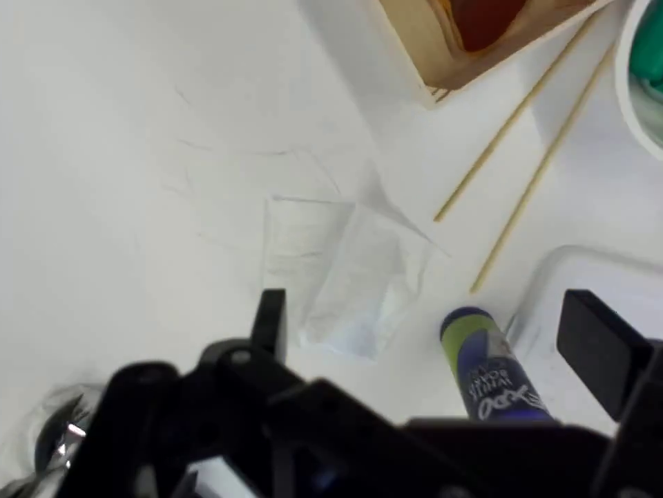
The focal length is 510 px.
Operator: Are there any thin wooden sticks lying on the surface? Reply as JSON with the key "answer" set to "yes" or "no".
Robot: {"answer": "yes"}
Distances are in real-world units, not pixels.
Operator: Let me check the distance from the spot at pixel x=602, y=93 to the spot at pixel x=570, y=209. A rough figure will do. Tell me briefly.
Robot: Estimated: 9cm.
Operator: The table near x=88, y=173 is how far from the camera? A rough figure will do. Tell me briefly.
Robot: 40cm from the camera.
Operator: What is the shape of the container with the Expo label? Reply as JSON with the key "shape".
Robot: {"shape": "cylindrical"}
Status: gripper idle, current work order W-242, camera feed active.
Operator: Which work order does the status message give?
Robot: The current work order is W-242.
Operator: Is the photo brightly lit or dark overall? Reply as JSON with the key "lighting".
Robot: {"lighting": "brightly lit"}
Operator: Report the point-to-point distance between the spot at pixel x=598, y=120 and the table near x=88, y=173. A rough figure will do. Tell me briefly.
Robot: Estimated: 41cm.
